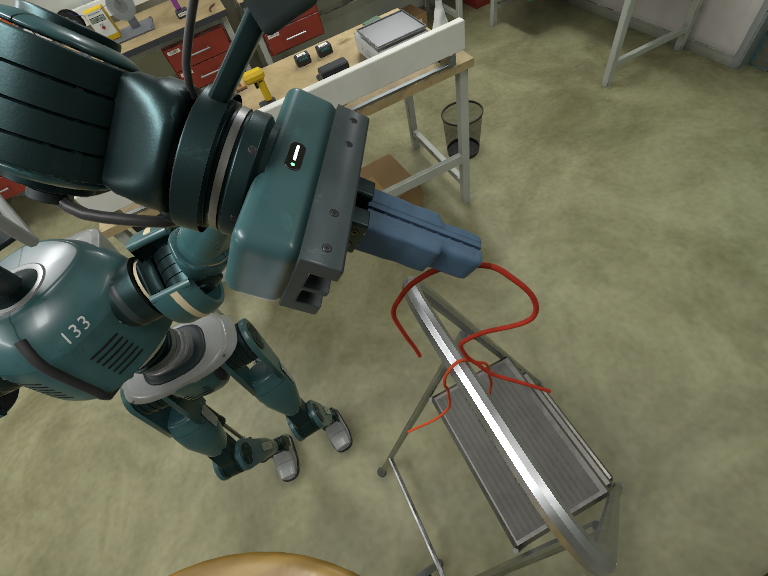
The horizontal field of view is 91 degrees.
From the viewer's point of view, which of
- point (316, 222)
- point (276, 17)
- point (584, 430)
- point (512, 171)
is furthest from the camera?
point (512, 171)

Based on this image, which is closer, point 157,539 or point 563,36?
point 157,539

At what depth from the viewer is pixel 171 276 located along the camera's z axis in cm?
63.5

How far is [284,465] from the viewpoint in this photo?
1.63 metres

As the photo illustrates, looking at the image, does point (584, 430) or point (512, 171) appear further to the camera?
point (512, 171)

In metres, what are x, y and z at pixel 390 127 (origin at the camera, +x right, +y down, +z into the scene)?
(0.050, -1.237, 2.905)

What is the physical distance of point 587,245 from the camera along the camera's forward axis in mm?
1989

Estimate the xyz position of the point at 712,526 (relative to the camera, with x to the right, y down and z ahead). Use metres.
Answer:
(1.125, 0.817, 1.291)

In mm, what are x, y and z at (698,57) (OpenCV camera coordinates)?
(2192, -1606, 2626)

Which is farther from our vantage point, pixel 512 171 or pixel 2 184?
pixel 2 184

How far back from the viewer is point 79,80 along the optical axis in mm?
146

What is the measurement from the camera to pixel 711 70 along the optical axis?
2.53m

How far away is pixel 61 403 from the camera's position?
2.12 m

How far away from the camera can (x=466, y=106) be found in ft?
5.93

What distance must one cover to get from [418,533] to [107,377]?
1.28m

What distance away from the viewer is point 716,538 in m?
1.27

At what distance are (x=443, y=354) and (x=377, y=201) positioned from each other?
0.30 meters

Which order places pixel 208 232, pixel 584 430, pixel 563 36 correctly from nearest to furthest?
pixel 208 232 < pixel 584 430 < pixel 563 36

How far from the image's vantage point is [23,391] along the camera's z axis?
87.35 inches

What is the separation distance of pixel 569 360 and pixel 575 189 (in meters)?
1.08

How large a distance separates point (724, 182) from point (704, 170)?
121mm

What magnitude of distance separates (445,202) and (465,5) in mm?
2711

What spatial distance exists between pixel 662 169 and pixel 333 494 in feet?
8.04
